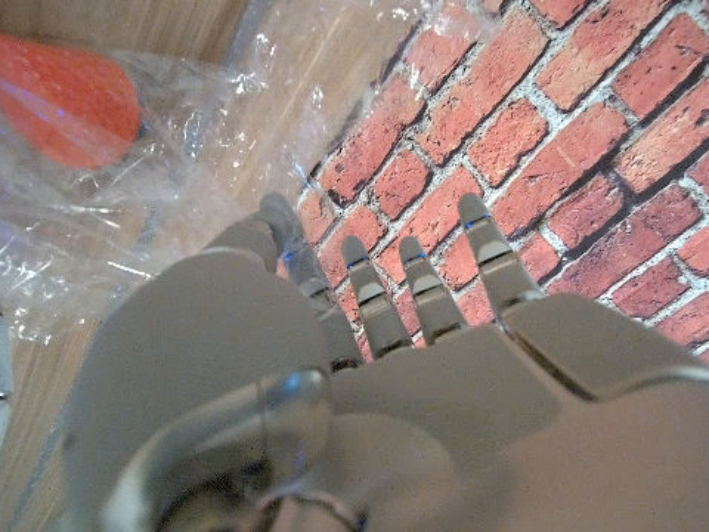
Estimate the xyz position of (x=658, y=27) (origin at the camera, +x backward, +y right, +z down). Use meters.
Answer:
(-0.362, 0.335, -0.242)

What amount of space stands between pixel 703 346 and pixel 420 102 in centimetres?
49.3

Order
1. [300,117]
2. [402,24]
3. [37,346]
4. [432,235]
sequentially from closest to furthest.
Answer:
[37,346], [300,117], [402,24], [432,235]

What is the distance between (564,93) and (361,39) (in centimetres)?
25.6

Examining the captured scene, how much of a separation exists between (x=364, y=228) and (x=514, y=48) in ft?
0.914

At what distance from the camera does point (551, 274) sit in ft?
1.489

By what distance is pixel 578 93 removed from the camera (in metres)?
0.394

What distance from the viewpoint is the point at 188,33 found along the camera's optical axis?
17.7 centimetres

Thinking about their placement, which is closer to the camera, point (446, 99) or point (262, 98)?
point (262, 98)

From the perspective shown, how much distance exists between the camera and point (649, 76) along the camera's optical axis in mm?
373

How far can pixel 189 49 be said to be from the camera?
184mm

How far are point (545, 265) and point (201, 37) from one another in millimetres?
455

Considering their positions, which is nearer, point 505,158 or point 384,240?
point 505,158

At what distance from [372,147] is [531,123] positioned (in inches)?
8.02

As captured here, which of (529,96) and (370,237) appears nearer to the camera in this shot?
(529,96)

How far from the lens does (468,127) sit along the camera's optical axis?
430 millimetres

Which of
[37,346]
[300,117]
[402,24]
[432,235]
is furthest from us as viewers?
[432,235]

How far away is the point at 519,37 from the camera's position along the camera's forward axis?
15.51 inches

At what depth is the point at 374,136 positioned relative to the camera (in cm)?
46.2

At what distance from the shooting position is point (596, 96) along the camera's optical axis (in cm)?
39.0

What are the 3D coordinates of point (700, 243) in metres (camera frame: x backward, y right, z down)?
(-0.405, 0.435, -0.026)

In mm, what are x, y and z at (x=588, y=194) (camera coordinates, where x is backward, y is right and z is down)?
(-418, 301, -84)

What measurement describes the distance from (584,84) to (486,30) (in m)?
0.130
